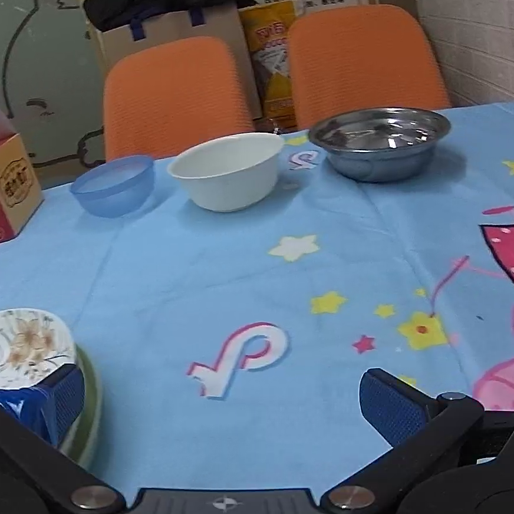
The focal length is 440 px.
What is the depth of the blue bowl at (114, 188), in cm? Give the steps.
Actual size ~ 8.6 cm
Edge pixels: (79, 203), (154, 173)
Size in the image = sqrt((154 - 79)**2 + (203 - 173)**2) = 81 px
Depth = focal length * actual size / size in the image = 440 * 8.6 / 81 = 46.7 cm
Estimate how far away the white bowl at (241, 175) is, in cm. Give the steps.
Actual size ~ 8.8 cm
Edge pixels: (184, 187), (277, 158)
Size in the image = sqrt((277 - 184)**2 + (187 - 158)**2) = 97 px
Depth = focal length * actual size / size in the image = 440 * 8.8 / 97 = 39.9 cm
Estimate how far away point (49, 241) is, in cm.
46.8
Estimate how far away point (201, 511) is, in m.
0.053
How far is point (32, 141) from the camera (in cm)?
159.0
